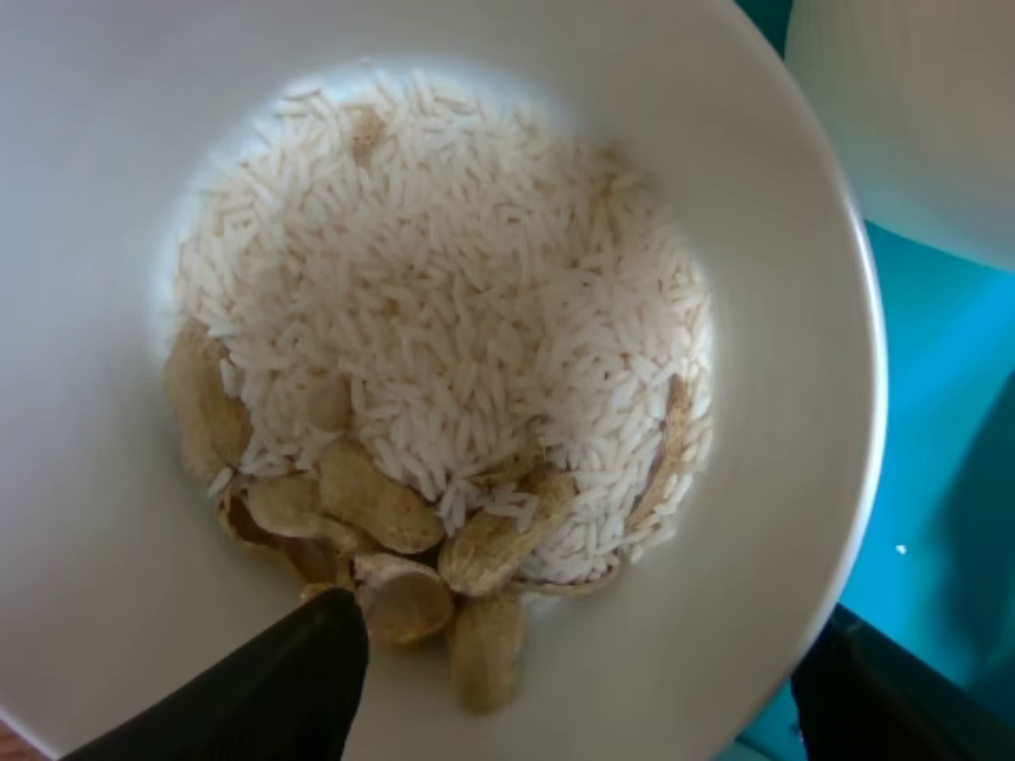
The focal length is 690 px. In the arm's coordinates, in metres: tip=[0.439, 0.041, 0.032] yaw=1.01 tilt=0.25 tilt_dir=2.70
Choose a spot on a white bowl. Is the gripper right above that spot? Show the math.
White bowl: at (83, 590)
Going straight down, the gripper lands at: (578, 568)
Error right in the image ≈ -0.070 m
Error up in the image ≈ 0.004 m
Image right, in the arm's axes = (cos(yaw), sin(yaw)) = (cos(1.01), sin(1.01)) = (0.532, 0.847)
Image up, in the arm's axes = (-sin(yaw), cos(yaw)) = (-0.847, 0.532)
Move = error right × image right + error up × image up = -0.070 × (0.532, 0.847) + 0.004 × (-0.847, 0.532) = (-0.041, -0.057) m
Goal = tip + move = (0.439, 0.041) + (-0.041, -0.057) = (0.398, -0.016) m
Distance to move = √((-0.041)² + (-0.057)²) = 0.070 m
Lined up (within 0.02 m)? 0.070 ≥ 0.02, so no
